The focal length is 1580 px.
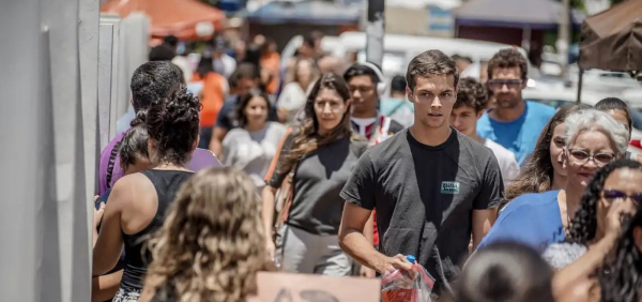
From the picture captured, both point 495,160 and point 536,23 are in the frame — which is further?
point 536,23

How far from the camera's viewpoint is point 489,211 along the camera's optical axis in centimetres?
797

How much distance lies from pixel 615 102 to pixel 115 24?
355cm

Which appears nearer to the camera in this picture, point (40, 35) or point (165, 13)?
point (40, 35)

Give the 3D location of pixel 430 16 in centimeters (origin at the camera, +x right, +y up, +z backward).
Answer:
(267, 327, -3853)

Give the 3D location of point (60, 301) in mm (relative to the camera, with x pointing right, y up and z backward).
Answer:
(-967, -558, -5874)

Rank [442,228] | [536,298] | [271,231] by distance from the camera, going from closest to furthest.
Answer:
1. [536,298]
2. [442,228]
3. [271,231]

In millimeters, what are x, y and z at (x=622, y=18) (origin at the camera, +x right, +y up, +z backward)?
(2078, 912, -10915)

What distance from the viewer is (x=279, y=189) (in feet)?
35.5

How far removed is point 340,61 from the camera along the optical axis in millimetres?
23586

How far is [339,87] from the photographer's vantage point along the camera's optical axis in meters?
10.6

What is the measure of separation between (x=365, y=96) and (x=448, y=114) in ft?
12.8

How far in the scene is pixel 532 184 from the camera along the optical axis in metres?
8.16

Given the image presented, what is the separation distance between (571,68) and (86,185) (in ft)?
138

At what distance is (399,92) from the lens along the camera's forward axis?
1779 centimetres

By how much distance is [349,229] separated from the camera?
26.4 feet

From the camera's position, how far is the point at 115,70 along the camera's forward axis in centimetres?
1088

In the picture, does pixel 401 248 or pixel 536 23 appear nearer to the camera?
pixel 401 248

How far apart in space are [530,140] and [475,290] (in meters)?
7.24

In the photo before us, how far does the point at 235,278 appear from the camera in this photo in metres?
5.05

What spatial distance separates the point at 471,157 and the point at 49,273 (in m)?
2.80

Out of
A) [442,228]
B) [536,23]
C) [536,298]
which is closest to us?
[536,298]

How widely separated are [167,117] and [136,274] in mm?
754
